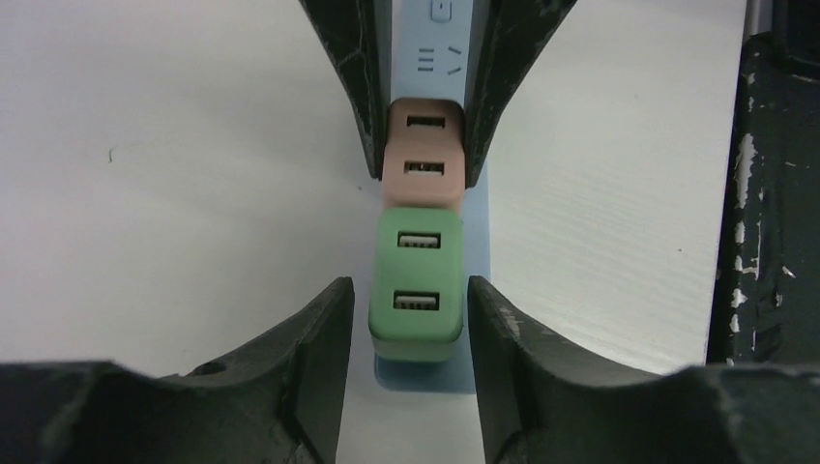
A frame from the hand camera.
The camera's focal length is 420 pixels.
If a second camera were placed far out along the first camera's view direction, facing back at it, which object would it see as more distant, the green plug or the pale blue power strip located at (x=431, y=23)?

The green plug.

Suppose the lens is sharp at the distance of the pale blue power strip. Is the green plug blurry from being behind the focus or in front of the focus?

In front of the focus.

